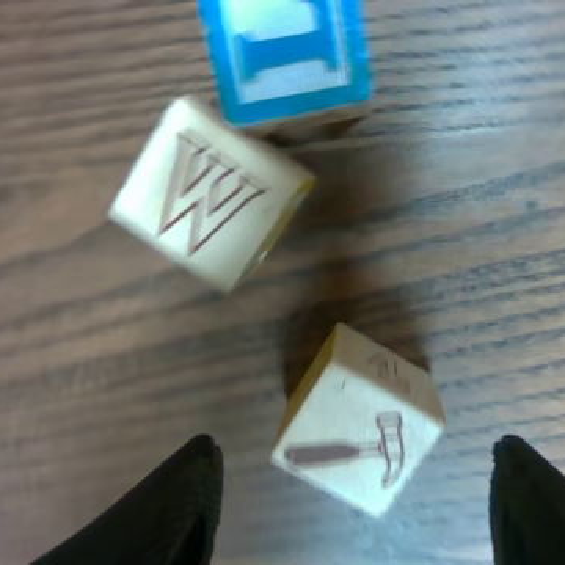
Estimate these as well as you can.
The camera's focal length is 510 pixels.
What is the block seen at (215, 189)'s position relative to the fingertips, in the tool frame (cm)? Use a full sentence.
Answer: The end effector reaches the block seen at (215, 189) with its fingertips after moving 2.6cm to the left, 4.4cm up and 3.0cm forward.
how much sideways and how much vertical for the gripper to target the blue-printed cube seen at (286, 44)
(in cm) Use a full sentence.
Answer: The alignment correction needed for the blue-printed cube seen at (286, 44) in the gripper's frame is 1.1cm to the left and 7.0cm up.
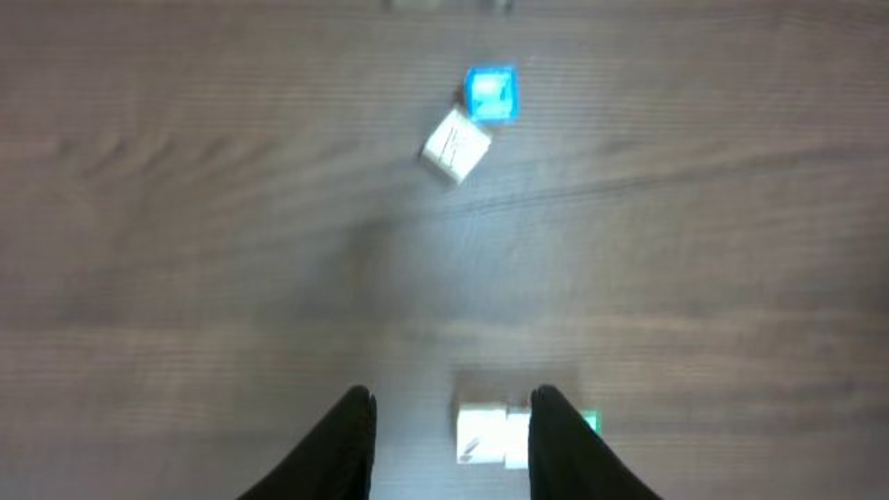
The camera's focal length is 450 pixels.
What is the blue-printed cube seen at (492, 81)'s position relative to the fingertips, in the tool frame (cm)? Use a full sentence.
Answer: The end effector reaches the blue-printed cube seen at (492, 81) with its fingertips after moving 2.8cm to the right, 4.5cm up and 21.4cm forward.
